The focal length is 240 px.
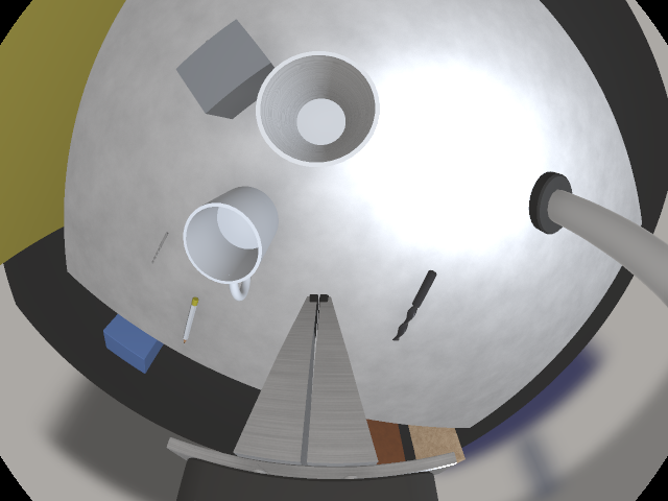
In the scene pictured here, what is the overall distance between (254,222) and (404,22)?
25.9cm

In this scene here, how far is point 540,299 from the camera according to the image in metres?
0.329

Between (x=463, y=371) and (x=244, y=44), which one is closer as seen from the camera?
(x=244, y=44)

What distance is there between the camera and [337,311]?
0.314m

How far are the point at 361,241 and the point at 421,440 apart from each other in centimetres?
225.8

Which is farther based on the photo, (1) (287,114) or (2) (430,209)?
(2) (430,209)

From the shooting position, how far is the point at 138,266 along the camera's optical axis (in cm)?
28.0

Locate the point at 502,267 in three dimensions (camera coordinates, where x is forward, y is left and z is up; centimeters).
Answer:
(29.6, -24.5, -2.5)

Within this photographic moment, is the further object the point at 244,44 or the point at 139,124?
the point at 139,124

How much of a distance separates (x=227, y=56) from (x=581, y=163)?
48.8cm

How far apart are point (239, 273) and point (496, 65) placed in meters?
0.371

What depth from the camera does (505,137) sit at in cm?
22.1

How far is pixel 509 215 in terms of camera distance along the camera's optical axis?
263 millimetres

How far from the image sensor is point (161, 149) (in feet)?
0.716

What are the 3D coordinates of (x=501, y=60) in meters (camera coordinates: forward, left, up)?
(0.179, -0.201, 0.229)

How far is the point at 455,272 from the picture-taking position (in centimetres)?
29.6

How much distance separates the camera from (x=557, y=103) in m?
0.193
